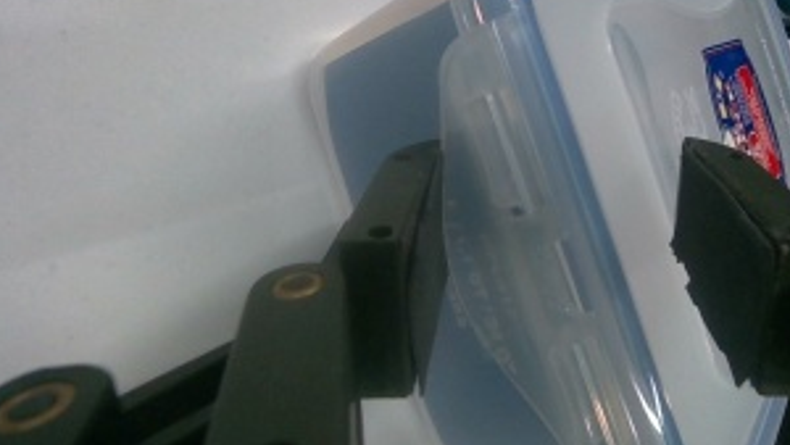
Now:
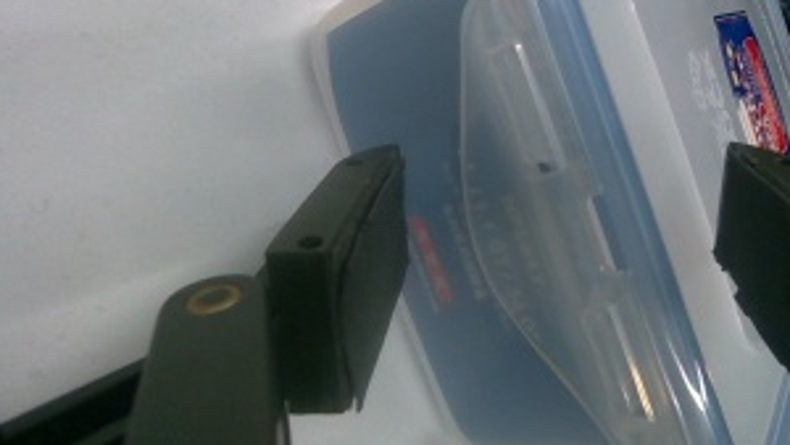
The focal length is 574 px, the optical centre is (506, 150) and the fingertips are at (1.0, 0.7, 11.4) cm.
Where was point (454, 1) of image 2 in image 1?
[438, 44]
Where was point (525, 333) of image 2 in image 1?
[500, 363]
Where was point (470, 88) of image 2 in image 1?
[448, 133]
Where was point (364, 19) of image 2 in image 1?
[358, 55]
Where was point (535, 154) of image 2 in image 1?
[506, 198]
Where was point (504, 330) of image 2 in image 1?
[483, 357]
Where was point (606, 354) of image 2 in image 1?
[573, 391]
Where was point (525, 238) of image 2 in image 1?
[500, 274]
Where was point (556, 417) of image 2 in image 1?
[531, 443]
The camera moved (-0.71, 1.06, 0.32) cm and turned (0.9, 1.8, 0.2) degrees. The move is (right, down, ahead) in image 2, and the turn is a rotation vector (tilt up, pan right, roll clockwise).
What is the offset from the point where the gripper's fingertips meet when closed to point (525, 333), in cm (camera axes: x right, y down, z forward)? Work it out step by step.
Same point in image 1: (500, 363)
Lens distortion: small
With the camera's turn undone = (500, 363) rotated by (-0.9, -1.8, -0.2) degrees = (483, 374)
Disparity in x = 483 − 525 = -42 px
Pixels from centre = 483 − 506 = -23 px
Depth = (focal length × move right − pixels from centre × move ahead) ÷ disparity = (574 × (-0.71) − (-23) × 0.32) ÷ (-42) = (-407.54 − (-7.36)) ÷ (-42) = -400.18 ÷ (-42) = 9.5 cm
Right of the camera = (x − centre x) × depth ÷ focal length = (525 − 506) × 9.5 ÷ 574 = 0.3 cm
Down from the camera = (y − centre y) × depth ÷ focal length = (333 − 150) × 9.5 ÷ 574 = 3.0 cm
From the fingertips = (right, down, depth) − fingertips = (0.3, 3.0, 9.5) − (1.0, 0.7, 11.4) = (-0.7, 2.3, -1.9) cm
Is that point where the fingertips would close? maybe
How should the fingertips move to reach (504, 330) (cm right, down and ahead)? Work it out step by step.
Same point in image 1: (483, 357)
Lens distortion: small
With the camera's turn undone = (483, 357) rotated by (-0.9, -1.8, -0.2) degrees = (465, 368)
Disparity in x = 465 − 504 = -39 px
Pixels from centre = 465 − 506 = -41 px
Depth = (focal length × move right − pixels from centre × move ahead) ÷ disparity = (574 × (-0.71) − (-41) × 0.32) ÷ (-39) = (-407.54 − (-13.12)) ÷ (-39) = -394.42 ÷ (-39) = 10.1 cm
Right of the camera = (x − centre x) × depth ÷ focal length = (504 − 506) × 10.1 ÷ 574 = 0.0 cm
Down from the camera = (y − centre y) × depth ÷ focal length = (330 − 150) × 10.1 ÷ 574 = 3.2 cm
From the fingertips = (right, down, depth) − fingertips = (0.0, 3.2, 10.1) − (1.0, 0.7, 11.4) = (-1.0, 2.5, -1.3) cm
Is that point where the fingertips would close? no
